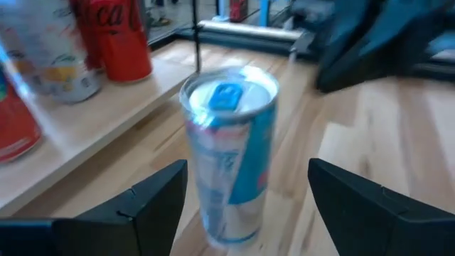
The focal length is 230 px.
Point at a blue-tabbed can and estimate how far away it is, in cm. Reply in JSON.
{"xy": [229, 94], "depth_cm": 12.0}
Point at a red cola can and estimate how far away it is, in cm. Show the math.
Position in the image: (114, 13)
Edge pixels: (99, 44), (144, 32)
Apparent size = √((144 − 99)² + (44 − 32)²) = 47 px
Physical size ≈ 5.5 cm
Depth = focal length × physical size / apparent size = 230 × 5.5 / 47 = 26.9 cm
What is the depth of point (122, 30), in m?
0.273
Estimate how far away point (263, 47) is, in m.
0.525
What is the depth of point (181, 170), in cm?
9.3
